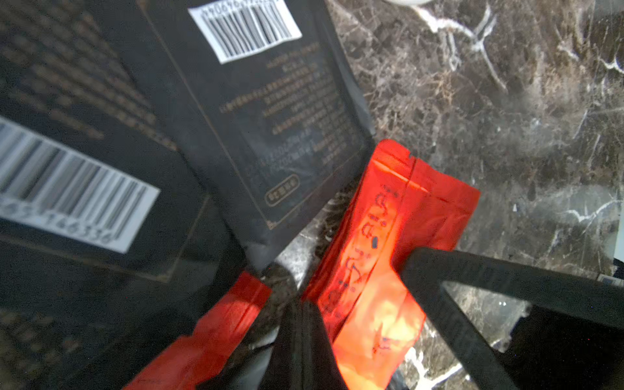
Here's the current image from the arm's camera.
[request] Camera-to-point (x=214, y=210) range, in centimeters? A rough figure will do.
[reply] 7 cm.
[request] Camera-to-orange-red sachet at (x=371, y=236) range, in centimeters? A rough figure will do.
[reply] 10 cm.
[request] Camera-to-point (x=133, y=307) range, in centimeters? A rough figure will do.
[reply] 5 cm.
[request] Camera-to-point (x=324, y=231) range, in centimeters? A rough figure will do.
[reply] 10 cm.
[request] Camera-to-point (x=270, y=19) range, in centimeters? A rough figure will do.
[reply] 8 cm.
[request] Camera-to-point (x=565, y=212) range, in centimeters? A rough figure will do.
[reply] 23 cm.
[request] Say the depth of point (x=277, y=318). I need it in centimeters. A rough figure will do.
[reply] 10 cm.
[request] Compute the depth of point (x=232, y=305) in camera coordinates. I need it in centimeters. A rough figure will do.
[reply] 8 cm.
